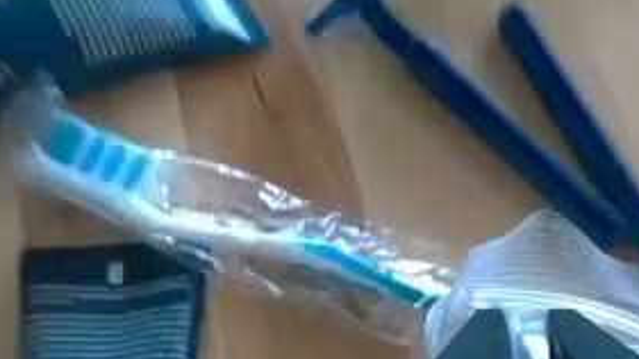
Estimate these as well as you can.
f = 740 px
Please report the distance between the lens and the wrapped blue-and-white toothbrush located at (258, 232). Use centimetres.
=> 20.0 centimetres
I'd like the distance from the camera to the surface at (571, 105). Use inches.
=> 8.5 inches
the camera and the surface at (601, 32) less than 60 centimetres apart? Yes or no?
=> yes
